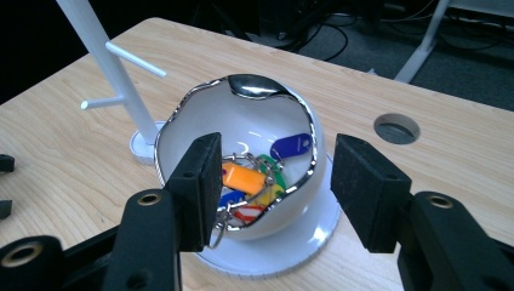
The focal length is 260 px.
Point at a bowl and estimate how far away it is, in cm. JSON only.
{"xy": [241, 106], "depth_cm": 25.0}
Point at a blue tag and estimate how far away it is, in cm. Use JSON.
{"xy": [293, 146], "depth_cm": 24.2}
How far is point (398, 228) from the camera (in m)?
0.074
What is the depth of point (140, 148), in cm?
31.4
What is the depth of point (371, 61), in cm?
143.0
